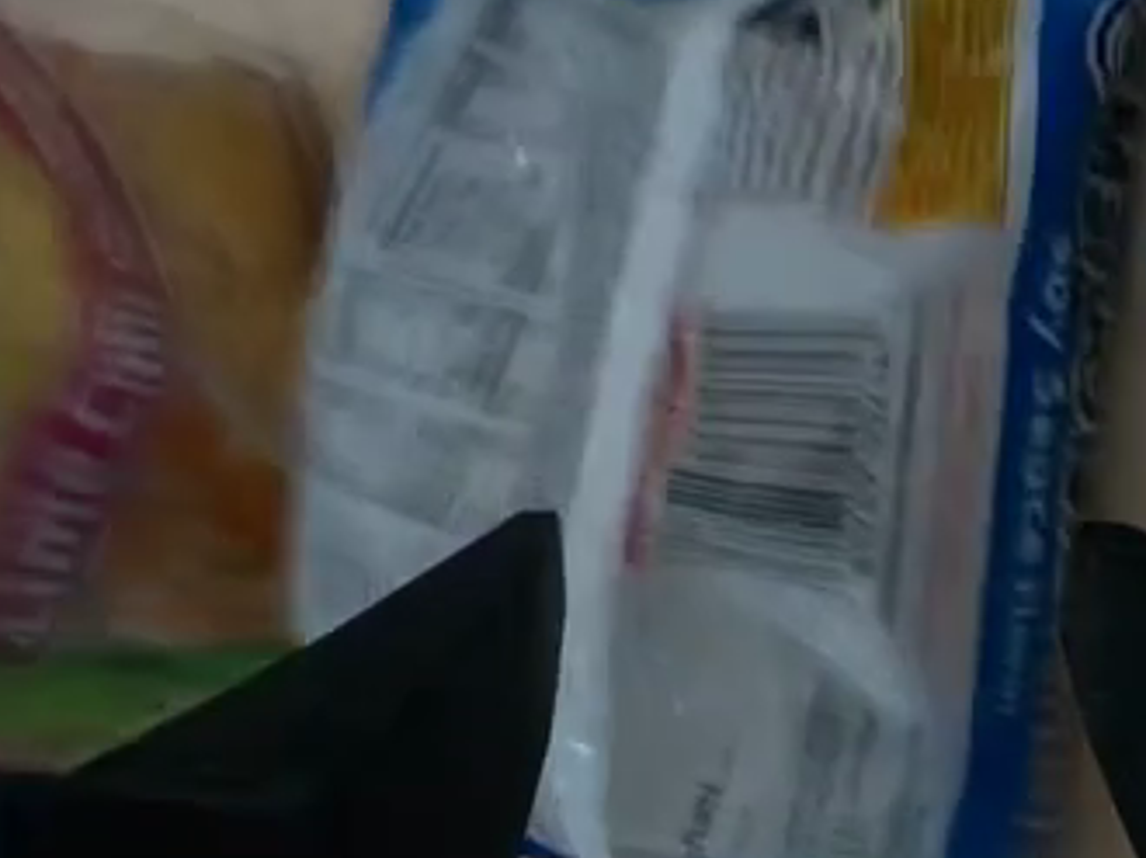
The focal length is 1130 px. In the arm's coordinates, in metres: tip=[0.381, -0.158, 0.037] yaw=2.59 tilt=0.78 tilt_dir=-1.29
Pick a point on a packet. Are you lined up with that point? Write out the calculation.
Packet: pixel (710, 303)
Spot straight below the gripper: (911, 570)
Gap right in the picture ≈ -0.021 m
Gap up in the picture ≈ 0.030 m
Picture right, in the arm's axes = (cos(yaw), sin(yaw)) = (cos(2.59), sin(2.59)) = (-0.852, 0.524)
Picture up, in the arm's axes = (-sin(yaw), cos(yaw)) = (-0.524, -0.852)
Move = gap right × picture right + gap up × picture up = -0.021 × (-0.852, 0.524) + 0.030 × (-0.524, -0.852) = (0.002, -0.037) m
New position = tip + move = (0.381, -0.158) + (0.002, -0.037) = (0.383, -0.195) m
Distance to move = √(0.002² + (-0.037)²) = 0.037 m
Lined up (within 0.02 m)? 0.037 ≥ 0.02, so no
